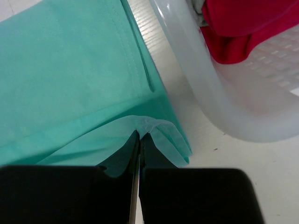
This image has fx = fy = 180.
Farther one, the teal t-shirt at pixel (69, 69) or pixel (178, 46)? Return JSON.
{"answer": "teal t-shirt at pixel (69, 69)"}
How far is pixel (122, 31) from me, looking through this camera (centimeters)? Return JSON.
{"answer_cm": 17.9}
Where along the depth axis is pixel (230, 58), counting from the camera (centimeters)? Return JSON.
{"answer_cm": 15.6}
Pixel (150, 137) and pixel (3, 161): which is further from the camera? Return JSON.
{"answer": "pixel (3, 161)"}
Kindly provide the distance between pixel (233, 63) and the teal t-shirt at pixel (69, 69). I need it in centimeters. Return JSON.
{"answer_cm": 16.1}
